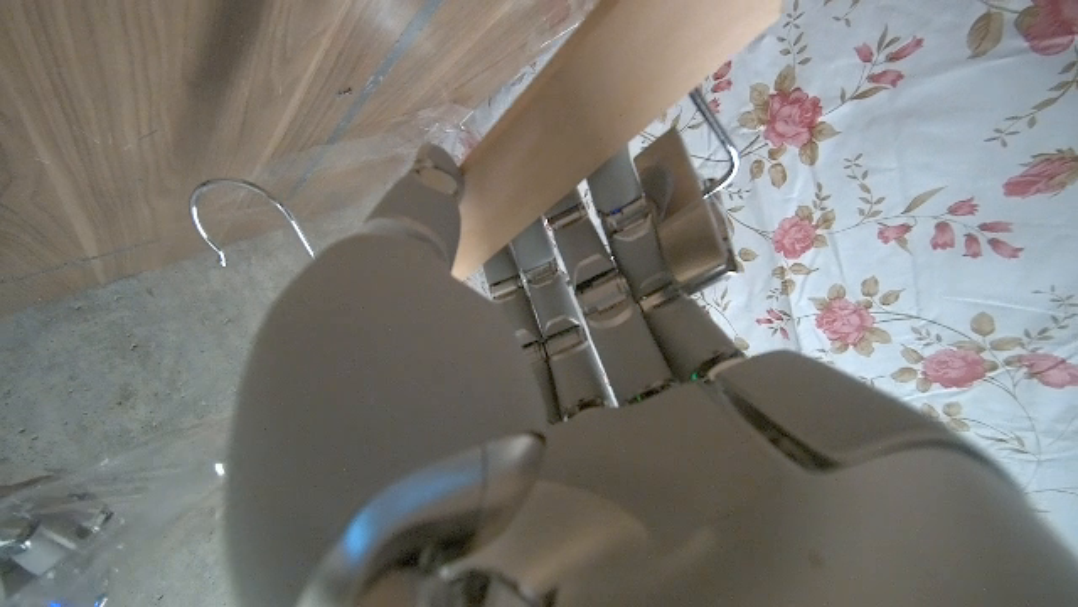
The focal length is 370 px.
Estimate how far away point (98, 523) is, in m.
0.649
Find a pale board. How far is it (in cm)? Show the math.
Pixel: (588, 125)
Opposite edges: (553, 61), (623, 145)
Apparent size = sqrt((623 - 553)^2 + (145 - 61)^2) = 109 px
Actual size ≈ 2.8 cm
Distance from the camera = focal length * actual size / apparent size = 370 * 2.8 / 109 = 9.5 cm
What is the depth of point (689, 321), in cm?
10.5
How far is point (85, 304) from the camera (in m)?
0.659
